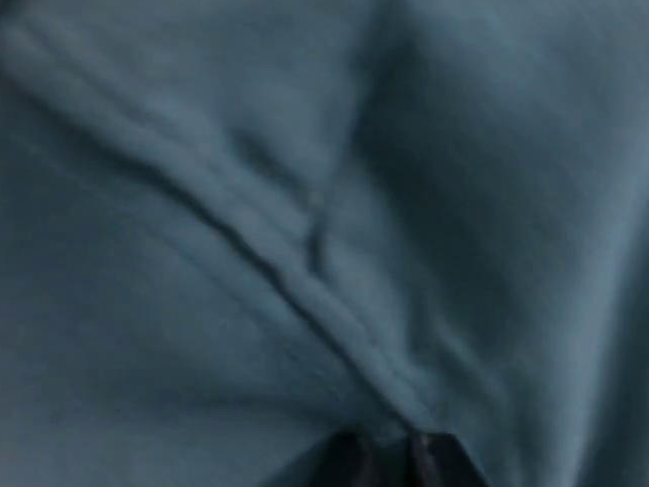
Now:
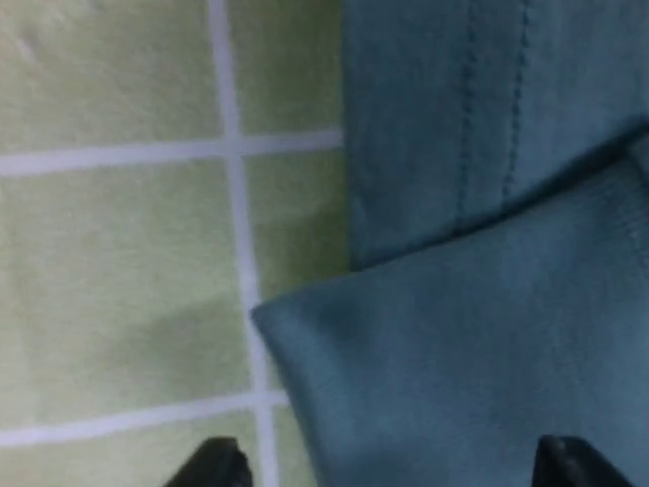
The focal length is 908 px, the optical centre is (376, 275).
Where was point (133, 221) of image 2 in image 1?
out of view
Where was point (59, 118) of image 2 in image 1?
out of view
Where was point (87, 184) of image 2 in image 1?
out of view
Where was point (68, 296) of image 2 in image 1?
out of view
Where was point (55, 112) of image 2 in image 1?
out of view
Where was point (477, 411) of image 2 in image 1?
out of view
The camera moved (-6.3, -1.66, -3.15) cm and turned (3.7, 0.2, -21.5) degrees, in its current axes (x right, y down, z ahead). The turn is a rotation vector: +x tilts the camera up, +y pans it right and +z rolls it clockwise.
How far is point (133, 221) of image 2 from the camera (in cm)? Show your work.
Same point in image 1: out of view, so can't triangulate
Estimated depth ≈ 12.7 cm
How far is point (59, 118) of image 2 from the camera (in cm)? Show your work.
Same point in image 1: out of view, so can't triangulate
Estimated depth ≈ 12.3 cm
